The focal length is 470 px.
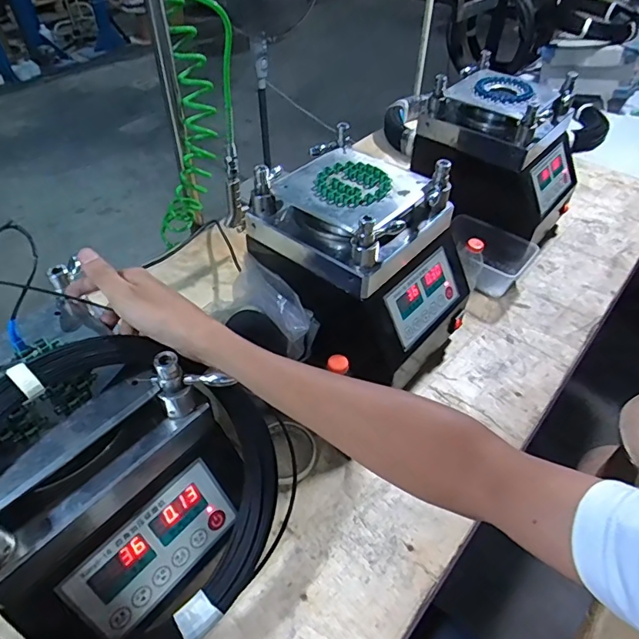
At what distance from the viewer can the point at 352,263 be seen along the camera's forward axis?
0.580 meters

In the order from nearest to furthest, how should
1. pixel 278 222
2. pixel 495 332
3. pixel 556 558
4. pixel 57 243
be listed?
pixel 556 558 < pixel 278 222 < pixel 495 332 < pixel 57 243

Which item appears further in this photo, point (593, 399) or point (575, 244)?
point (593, 399)

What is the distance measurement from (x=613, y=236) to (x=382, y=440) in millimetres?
898

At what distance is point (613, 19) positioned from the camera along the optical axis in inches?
54.70

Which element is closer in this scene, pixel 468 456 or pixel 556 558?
pixel 556 558

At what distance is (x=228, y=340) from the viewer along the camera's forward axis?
1.289 feet

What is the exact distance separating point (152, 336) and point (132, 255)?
6.077 feet

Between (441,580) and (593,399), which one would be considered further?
(593,399)

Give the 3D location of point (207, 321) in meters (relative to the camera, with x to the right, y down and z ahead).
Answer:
(-0.095, 0.002, 0.399)

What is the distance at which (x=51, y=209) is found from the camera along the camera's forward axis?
2.469 metres

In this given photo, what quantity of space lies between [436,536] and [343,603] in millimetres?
139

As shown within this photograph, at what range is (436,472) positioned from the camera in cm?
36.3

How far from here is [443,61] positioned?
1.787 meters

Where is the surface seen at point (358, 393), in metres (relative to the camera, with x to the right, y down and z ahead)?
(0.032, 0.061, 0.390)

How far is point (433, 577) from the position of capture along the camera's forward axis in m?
0.558

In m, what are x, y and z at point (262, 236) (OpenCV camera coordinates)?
(-0.080, -0.117, 0.662)

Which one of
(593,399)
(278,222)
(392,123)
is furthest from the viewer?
(593,399)

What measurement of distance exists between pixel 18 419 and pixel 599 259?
1.029m

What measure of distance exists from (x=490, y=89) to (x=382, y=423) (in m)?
0.751

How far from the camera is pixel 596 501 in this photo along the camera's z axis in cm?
29.1

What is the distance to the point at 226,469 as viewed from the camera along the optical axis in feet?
1.571

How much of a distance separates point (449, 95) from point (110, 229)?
185.8 centimetres
